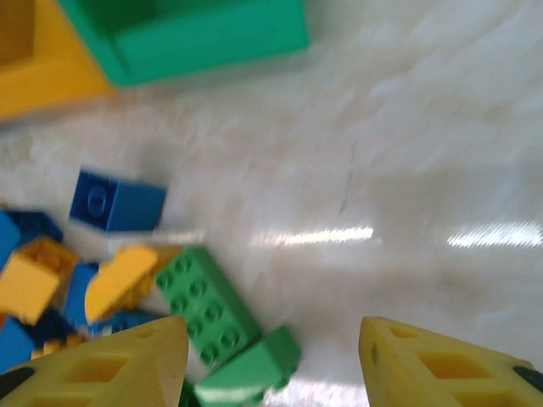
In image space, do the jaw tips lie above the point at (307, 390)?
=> Yes
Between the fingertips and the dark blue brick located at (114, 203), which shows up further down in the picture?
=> The fingertips
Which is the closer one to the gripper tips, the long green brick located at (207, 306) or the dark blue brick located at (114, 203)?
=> The long green brick
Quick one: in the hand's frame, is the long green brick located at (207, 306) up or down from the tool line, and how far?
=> Down 5.6 cm
